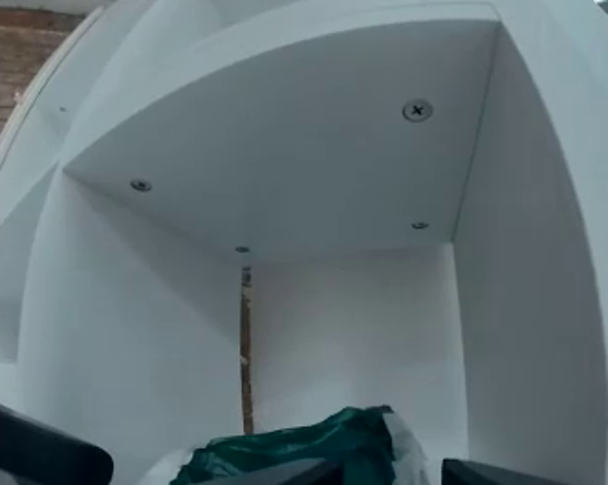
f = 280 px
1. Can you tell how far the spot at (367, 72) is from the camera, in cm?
12.1 cm.
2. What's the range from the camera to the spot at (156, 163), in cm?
18.4 cm.
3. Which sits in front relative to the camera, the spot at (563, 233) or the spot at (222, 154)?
The spot at (563, 233).
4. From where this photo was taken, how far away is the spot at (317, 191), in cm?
21.1 cm.
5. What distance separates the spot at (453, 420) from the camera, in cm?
22.6 cm.
